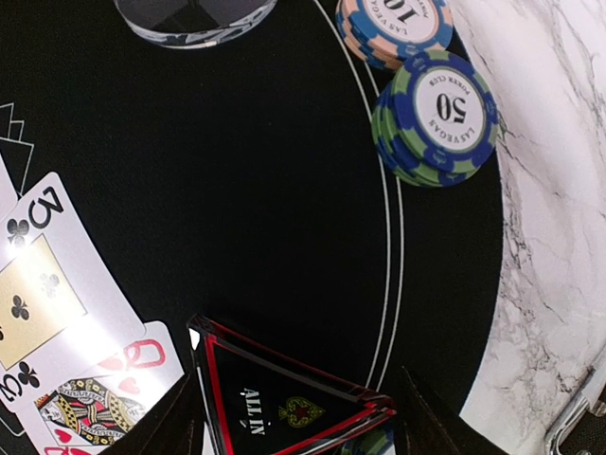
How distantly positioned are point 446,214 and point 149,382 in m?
0.120

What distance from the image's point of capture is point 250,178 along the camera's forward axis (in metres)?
0.097

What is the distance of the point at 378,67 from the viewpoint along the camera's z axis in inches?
3.94

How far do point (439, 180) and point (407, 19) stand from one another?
54 millimetres

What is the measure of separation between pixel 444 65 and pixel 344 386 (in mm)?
103

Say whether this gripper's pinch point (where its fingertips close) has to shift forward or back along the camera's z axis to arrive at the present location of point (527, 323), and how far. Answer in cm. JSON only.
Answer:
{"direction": "forward", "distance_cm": 2.7}

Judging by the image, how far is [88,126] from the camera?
0.291 ft

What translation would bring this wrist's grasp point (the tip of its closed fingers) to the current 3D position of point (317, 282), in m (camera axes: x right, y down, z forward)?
(0.006, -0.034, 0.009)

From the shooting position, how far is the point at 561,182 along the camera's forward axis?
0.120 meters

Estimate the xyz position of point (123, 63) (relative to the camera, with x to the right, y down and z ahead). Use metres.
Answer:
(-0.057, -0.053, 0.089)

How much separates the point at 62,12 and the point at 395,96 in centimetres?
12.5

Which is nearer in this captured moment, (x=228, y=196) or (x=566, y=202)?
(x=228, y=196)

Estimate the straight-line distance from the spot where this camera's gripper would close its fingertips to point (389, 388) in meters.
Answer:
0.038

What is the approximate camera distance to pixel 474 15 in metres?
0.109

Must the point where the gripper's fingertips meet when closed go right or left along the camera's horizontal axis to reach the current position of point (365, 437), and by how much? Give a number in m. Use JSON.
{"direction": "right", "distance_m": 0.023}

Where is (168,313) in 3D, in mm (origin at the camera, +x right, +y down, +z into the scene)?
(-40, 28, 96)

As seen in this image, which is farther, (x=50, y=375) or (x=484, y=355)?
(x=484, y=355)

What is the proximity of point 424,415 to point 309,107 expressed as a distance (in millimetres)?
94

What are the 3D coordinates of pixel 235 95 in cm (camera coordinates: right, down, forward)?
(-1.9, -4.0, 9.5)

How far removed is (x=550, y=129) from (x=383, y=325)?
0.122 metres

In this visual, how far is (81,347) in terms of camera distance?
9.2cm

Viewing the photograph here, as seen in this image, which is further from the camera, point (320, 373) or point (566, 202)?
point (566, 202)

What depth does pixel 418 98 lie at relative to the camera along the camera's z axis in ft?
0.282

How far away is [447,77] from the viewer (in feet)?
0.286

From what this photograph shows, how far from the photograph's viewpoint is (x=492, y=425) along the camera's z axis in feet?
0.402
